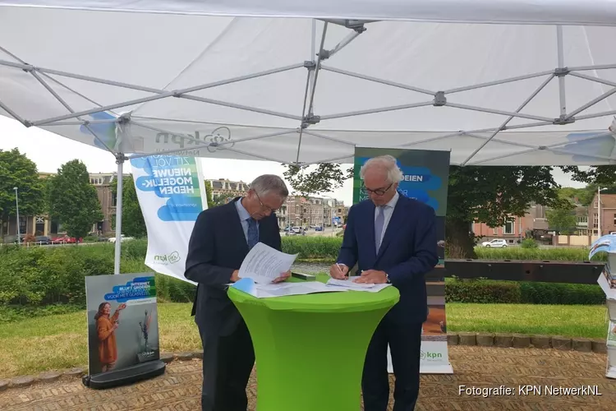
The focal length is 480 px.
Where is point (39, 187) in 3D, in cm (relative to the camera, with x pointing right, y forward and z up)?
(-1405, 2492, 93)

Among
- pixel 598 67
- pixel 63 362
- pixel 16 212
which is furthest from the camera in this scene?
pixel 16 212

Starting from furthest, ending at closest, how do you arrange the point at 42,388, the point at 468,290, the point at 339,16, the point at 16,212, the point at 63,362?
the point at 16,212, the point at 468,290, the point at 63,362, the point at 42,388, the point at 339,16

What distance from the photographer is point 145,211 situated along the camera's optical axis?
596cm

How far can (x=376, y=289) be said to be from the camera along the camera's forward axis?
1.86 meters

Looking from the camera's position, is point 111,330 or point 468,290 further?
point 468,290

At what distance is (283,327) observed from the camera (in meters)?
1.67

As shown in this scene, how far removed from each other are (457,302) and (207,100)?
345 inches

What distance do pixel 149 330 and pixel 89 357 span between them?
0.56 m

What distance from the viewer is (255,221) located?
2508 mm

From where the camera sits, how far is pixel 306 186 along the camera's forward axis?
476 inches

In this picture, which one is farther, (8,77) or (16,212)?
(16,212)

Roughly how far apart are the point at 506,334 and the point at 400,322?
3.85 meters

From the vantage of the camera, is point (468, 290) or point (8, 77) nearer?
point (8, 77)

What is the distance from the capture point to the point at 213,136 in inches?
183

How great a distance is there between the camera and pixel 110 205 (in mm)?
29438

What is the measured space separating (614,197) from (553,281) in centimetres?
4485

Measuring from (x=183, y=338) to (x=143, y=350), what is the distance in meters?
1.65

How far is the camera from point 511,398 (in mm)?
3920

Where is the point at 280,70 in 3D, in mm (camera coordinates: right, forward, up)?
(-188, 3248, 923)

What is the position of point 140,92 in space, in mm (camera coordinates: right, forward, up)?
(-1390, 3936, 935)

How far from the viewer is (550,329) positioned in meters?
6.57

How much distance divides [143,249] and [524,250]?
12994 mm
